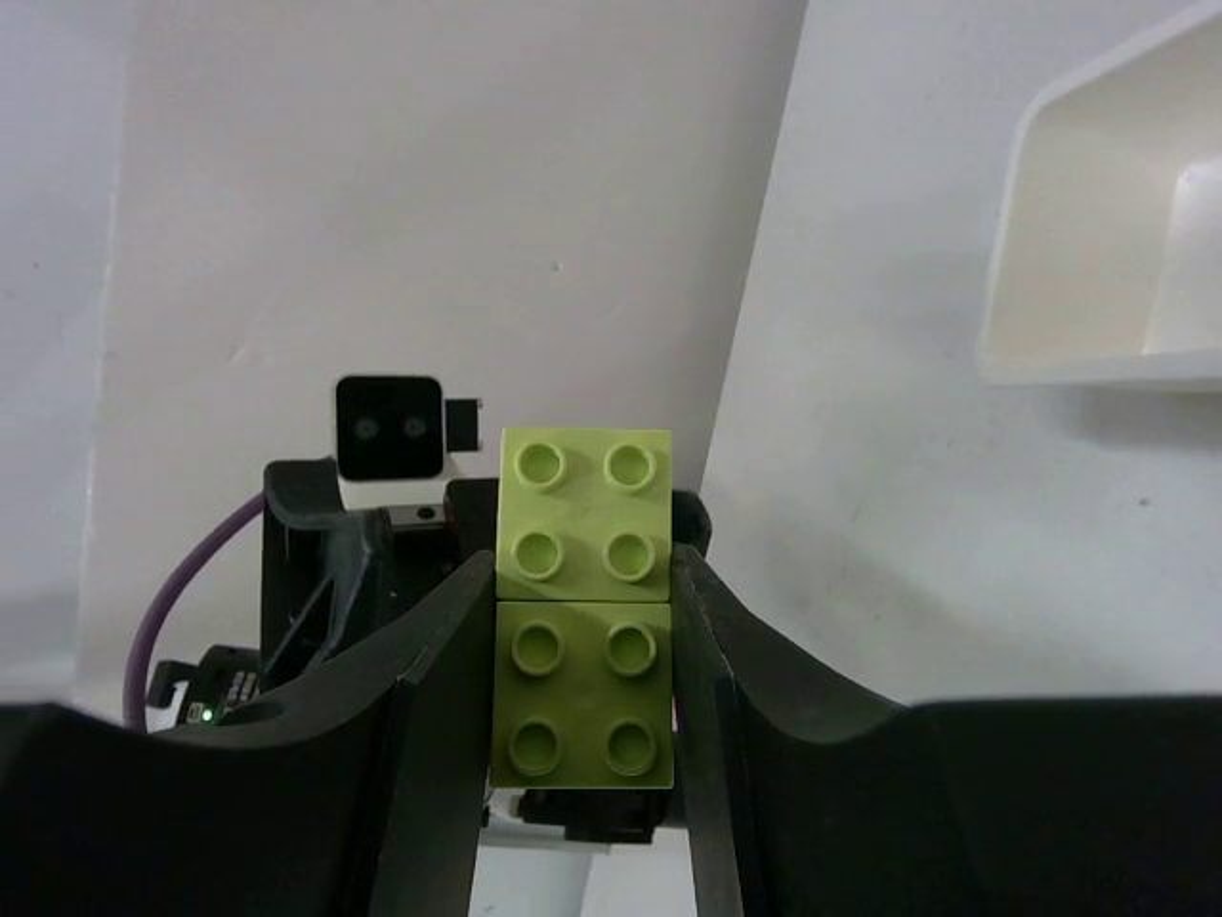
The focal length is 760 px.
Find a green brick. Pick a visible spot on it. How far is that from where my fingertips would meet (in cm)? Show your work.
Where the fingertips would meet: at (588, 561), depth ~ 14.9 cm
Green brick: at (583, 667), depth ~ 13.0 cm
Forward = object depth - fingertip depth = 13.0 - 14.9 = -1.9 cm
Right of the fingertips ~ 0.0 cm
Down from the fingertips ~ 1.6 cm
Straight-line distance = sqrt(forward**2 + right**2 + down**2) = sqrt((-1.9)**2 + 0.0**2 + 1.6**2) = 2.5 cm
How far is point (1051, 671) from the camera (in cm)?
27.7
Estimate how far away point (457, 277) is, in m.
0.697
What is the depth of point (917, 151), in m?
0.425
